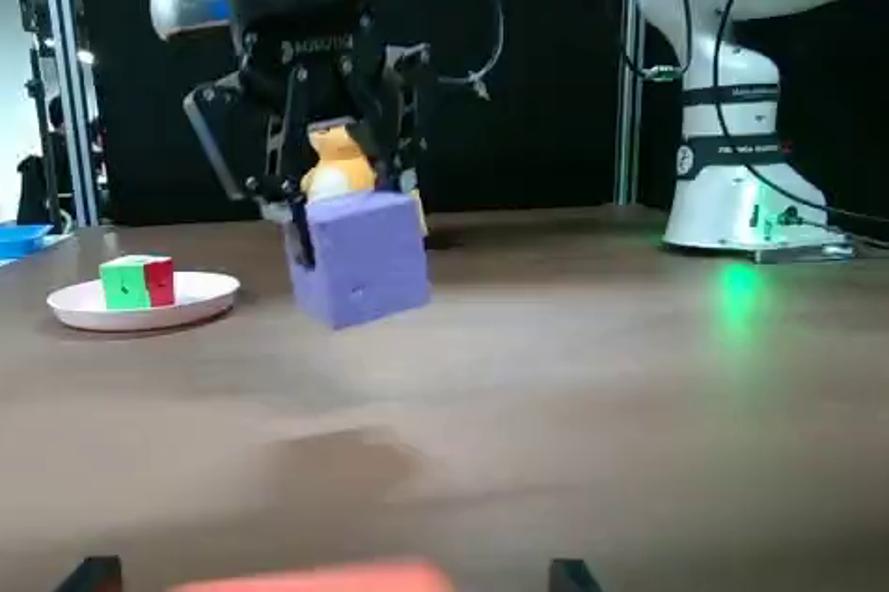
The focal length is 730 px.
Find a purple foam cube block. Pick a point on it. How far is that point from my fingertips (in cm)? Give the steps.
Where the fingertips would meet: pixel (339, 568), depth ~ 15.6 cm
Purple foam cube block: pixel (360, 259), depth ~ 34.1 cm
Ahead = object depth - fingertip depth = 34.1 - 15.6 = 18.5 cm
Right of the fingertips ~ 0.0 cm
Down from the fingertips ~ -8.6 cm
Total distance = sqrt(ahead**2 + right**2 + down**2) = sqrt(18.5**2 + 0.0**2 + (-8.6)**2) = 20.4 cm
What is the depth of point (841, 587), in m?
0.256
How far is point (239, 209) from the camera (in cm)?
153.7
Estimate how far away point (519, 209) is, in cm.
156.1
